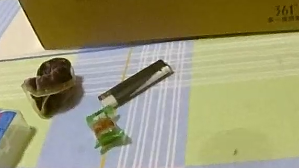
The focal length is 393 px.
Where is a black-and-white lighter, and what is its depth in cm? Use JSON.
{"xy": [136, 81], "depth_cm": 40.6}
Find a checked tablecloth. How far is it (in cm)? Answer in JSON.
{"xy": [272, 122], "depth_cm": 34.0}
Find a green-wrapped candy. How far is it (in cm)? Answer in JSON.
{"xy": [107, 131], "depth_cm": 35.7}
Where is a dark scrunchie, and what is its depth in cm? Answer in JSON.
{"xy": [52, 86], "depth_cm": 39.3}
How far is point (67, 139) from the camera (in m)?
0.379
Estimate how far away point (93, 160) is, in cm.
35.3
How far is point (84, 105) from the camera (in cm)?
40.8
